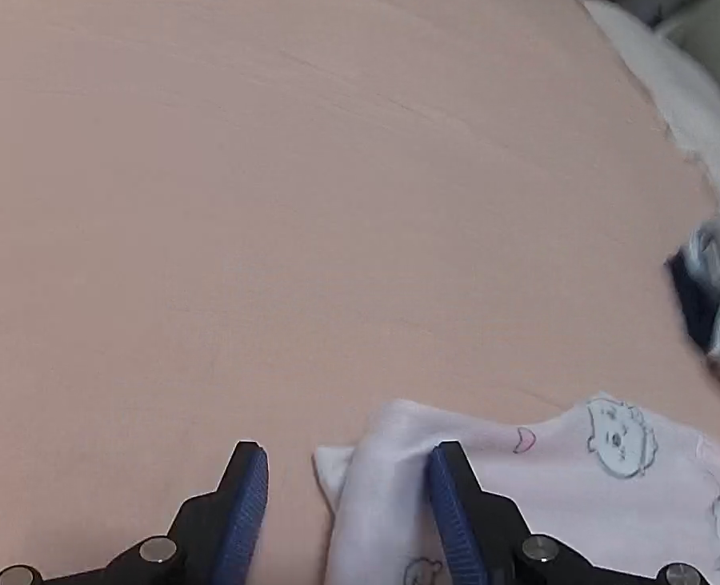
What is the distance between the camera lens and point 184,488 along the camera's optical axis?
117 millimetres

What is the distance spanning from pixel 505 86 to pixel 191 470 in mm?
375

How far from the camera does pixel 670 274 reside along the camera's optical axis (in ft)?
1.102

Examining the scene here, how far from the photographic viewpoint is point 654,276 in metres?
0.318

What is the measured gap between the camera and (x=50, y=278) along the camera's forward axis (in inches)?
5.12

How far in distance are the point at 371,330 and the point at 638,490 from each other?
120 millimetres

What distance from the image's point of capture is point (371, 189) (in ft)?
0.715

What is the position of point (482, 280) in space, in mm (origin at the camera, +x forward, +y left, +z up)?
(218, -55, 6)

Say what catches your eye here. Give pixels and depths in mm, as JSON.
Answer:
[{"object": "pink bed sheet", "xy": [165, 214], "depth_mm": 163}, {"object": "folded pink garment", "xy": [581, 502], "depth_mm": 144}]

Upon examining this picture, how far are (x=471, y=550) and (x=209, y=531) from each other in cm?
4.9

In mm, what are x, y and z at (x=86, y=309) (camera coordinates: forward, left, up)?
(131, 82, -4)

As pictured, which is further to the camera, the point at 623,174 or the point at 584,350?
the point at 623,174

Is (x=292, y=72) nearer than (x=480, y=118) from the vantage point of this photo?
Yes

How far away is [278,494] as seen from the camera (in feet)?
0.419

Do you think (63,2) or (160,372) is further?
(63,2)

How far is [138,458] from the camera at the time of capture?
0.116 meters

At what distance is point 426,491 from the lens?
0.427 ft

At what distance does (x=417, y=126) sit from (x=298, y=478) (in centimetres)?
20.7
